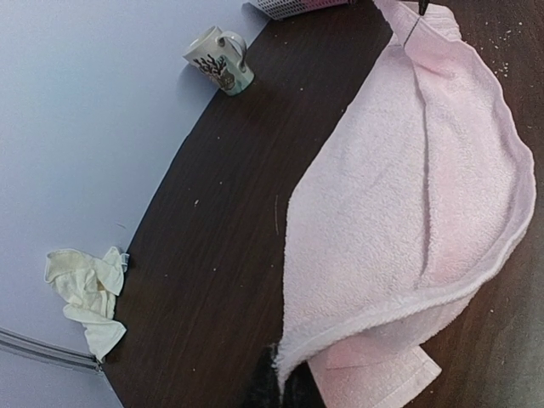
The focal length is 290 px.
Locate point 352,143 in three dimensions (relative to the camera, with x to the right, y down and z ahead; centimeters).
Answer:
(8.4, -8.1, 31.9)

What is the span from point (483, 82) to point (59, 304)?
0.76 metres

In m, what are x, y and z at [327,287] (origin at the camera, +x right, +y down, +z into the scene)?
(0.044, 0.069, 0.255)

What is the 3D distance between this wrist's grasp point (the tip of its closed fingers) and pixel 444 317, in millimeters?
150

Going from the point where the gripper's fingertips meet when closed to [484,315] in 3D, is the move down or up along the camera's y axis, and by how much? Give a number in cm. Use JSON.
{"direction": "down", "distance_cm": 2.4}

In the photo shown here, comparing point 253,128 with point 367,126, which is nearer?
point 367,126

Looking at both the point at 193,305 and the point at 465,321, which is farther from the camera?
the point at 193,305

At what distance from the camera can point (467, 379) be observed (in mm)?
154

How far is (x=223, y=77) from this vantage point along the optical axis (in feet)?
1.72

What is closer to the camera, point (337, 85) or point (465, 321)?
point (465, 321)

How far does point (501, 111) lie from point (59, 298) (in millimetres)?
743

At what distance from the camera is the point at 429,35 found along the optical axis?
0.805 feet

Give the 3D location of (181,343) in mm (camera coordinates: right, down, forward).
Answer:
(-127, 169, 329)

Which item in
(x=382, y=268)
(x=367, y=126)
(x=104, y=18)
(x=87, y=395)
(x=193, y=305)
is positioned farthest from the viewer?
(x=104, y=18)

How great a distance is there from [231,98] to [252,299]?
0.44 metres

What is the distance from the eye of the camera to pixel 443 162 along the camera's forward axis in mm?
232

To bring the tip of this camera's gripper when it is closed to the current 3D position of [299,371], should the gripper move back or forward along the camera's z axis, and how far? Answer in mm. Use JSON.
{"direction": "back", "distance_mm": 18}

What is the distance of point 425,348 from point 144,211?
556 mm

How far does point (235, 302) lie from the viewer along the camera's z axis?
312 mm

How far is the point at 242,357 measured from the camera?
27.2 centimetres

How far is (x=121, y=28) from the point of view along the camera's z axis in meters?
0.44

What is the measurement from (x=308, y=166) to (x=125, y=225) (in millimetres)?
406

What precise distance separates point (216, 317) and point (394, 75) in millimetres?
381

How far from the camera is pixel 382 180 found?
27.4 centimetres

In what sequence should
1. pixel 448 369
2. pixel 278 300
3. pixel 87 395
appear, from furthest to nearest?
pixel 87 395 → pixel 278 300 → pixel 448 369

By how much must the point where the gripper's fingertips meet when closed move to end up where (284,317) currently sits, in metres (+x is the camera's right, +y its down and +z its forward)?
(0.003, 0.050, 0.176)

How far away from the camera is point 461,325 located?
176 mm
